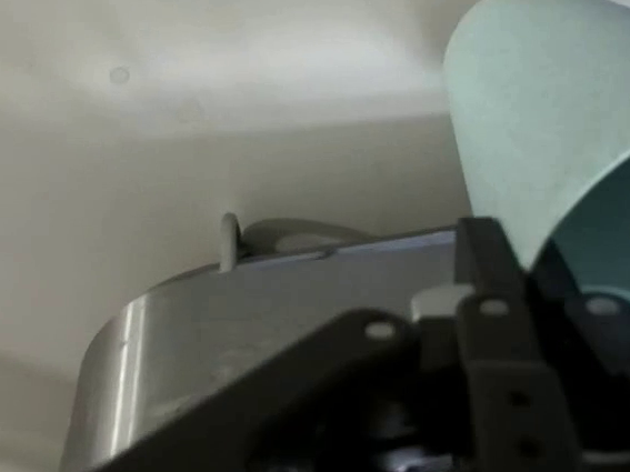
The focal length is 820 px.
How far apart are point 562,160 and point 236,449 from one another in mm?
99

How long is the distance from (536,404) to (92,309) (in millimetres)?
250

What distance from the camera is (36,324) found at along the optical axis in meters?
0.322

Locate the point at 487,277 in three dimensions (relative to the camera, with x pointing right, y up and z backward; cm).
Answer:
(3.0, -0.7, -14.0)

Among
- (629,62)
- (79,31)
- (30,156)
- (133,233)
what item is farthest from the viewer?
(133,233)

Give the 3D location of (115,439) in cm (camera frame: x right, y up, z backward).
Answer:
(-5.0, -5.1, -21.4)

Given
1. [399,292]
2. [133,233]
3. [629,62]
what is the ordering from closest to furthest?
[629,62] → [399,292] → [133,233]

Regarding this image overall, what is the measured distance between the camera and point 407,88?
286mm

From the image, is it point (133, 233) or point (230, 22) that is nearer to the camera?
point (230, 22)

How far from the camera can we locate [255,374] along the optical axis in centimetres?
11.3

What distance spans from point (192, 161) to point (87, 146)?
0.036 metres

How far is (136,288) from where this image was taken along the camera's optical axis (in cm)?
31.8

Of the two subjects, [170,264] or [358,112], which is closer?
[358,112]

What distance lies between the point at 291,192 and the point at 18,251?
0.331ft

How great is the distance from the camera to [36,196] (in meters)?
0.291

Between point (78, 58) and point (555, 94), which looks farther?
point (78, 58)

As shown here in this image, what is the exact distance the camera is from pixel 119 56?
26.6 cm

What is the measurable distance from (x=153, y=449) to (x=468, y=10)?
0.698 feet

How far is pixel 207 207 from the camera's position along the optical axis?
0.992 feet

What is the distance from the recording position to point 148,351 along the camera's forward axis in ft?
0.768

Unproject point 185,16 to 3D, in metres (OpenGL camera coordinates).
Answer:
(-0.042, 0.071, -0.261)

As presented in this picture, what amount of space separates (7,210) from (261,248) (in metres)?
0.091

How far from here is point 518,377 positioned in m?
0.103
